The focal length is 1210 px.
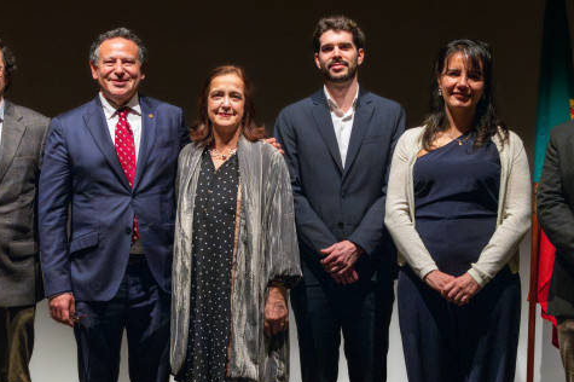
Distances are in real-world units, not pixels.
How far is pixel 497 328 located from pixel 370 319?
439 mm

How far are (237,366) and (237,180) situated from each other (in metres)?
0.61

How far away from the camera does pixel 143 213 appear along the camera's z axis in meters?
4.09

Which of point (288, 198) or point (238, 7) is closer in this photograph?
point (288, 198)

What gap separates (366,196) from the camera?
4.16 meters

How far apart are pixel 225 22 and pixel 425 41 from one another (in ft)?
3.23

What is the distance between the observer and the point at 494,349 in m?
3.92

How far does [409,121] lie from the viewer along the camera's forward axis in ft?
19.2

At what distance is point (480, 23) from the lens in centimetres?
597

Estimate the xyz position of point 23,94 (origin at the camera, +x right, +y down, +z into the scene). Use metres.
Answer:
(-1.28, -0.47, 5.86)

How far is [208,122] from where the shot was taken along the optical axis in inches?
160

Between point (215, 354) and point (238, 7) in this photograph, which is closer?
point (215, 354)

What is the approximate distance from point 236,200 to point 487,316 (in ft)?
2.93

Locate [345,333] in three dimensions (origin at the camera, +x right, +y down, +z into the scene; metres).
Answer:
(0.20, 0.49, 4.16)

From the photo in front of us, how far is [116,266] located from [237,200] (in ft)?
1.56

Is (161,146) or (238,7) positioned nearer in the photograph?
(161,146)

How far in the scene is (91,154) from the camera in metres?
4.11

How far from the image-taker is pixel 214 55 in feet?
19.5

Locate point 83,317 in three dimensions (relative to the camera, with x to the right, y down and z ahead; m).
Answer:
(-0.69, 0.43, 4.08)

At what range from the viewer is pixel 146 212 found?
4099mm

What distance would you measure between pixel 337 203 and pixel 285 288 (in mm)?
382
